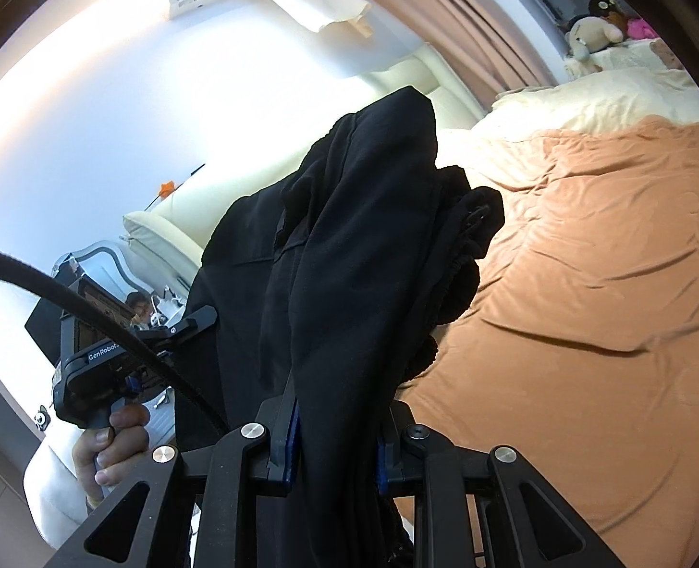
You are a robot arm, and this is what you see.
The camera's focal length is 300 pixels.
Given 0.16 m, is the point at (348, 187) nearer the camera than that?
Options: No | Yes
Answer: Yes
Estimate the distance that separates the point at (375, 162) and the point at (346, 300).
Options: 0.014 m | 0.081 m | 0.045 m | 0.026 m
Answer: 0.045 m
I need to know: is the point at (375, 255) over 0.2 m from the camera?
Options: No | Yes
Answer: No
What's the distance from my viewpoint to the point at (346, 300)?
Options: 0.130 m | 0.204 m | 0.082 m | 0.320 m
Answer: 0.082 m
What's the camera's distance to the point at (324, 297)?
Options: 0.054 m | 0.084 m
Answer: 0.084 m
What's the depth to the point at (375, 162)?
Options: 0.092 m | 0.176 m
Answer: 0.092 m
Distance of the point at (348, 187) relative to the point at (371, 418)?
Options: 0.069 m | 0.116 m | 0.195 m
Answer: 0.069 m
Give me the depth of the point at (384, 311).
Options: 0.043 m | 0.080 m
Answer: 0.080 m
